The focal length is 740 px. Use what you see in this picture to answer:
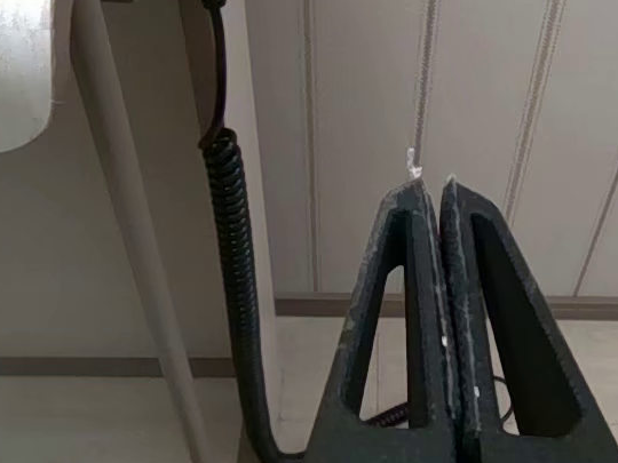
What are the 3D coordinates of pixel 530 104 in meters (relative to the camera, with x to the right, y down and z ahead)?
(0.261, -0.151, 0.843)

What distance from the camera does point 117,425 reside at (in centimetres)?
100.8

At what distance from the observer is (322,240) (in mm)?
1054

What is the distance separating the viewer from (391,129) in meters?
0.885

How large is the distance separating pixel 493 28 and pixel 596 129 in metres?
0.204

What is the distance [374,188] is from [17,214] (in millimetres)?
430

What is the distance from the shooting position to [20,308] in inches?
38.72

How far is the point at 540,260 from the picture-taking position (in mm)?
1061

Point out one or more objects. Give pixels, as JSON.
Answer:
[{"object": "coiled black cable", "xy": [232, 274]}]

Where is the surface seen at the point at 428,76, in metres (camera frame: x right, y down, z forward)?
(0.136, -0.178, 0.822)

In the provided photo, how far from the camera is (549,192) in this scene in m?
0.955

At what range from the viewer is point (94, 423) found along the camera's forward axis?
1014 mm

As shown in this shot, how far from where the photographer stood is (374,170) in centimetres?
93.9
